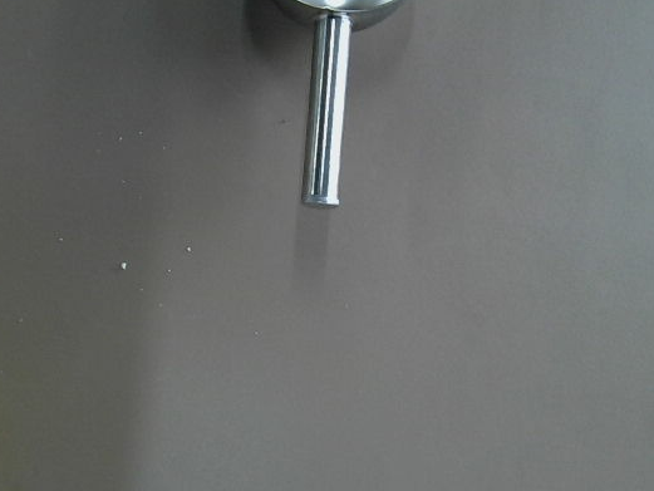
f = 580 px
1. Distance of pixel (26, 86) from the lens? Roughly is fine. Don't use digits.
three hundred fourteen millimetres
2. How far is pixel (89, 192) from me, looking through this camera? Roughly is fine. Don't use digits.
three hundred twenty millimetres
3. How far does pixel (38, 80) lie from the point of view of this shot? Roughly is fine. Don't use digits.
three hundred fifteen millimetres
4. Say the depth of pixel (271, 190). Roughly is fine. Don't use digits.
three hundred thirty-three millimetres
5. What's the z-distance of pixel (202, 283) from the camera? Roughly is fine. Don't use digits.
three hundred twenty-nine millimetres
